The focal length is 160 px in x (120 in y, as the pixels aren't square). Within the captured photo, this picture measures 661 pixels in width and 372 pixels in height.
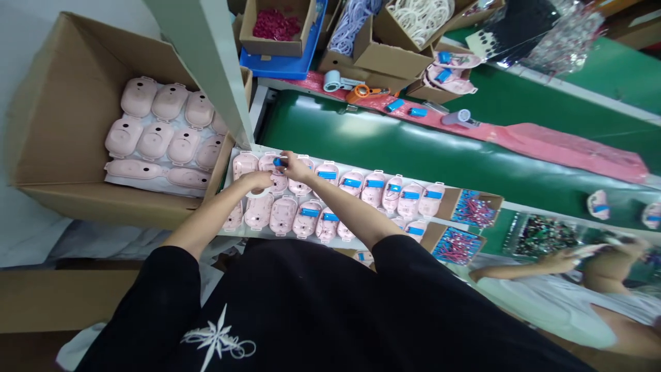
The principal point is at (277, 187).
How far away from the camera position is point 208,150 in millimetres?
653

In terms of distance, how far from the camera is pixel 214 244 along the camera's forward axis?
42.02 inches

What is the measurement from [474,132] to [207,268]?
1698mm

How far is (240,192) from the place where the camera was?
39.3cm

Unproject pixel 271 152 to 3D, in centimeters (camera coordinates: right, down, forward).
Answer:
(-2.2, -16.6, 57.9)

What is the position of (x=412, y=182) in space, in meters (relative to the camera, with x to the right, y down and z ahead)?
(0.556, -0.027, 0.669)

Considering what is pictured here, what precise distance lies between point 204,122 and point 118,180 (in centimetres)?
44.8

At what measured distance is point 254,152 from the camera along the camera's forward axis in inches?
23.17

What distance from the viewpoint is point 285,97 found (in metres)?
0.667

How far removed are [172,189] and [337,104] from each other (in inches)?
31.67

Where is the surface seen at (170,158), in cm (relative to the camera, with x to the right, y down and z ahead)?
(-41.1, -14.9, 62.7)

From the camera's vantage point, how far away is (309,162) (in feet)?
1.967

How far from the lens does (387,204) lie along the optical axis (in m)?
0.676

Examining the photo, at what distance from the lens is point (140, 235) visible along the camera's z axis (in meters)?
0.973

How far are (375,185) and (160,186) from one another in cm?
85.5

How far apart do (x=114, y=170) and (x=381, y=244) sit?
89.5 centimetres

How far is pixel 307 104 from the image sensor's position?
2.502 ft

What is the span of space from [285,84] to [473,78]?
0.876 metres
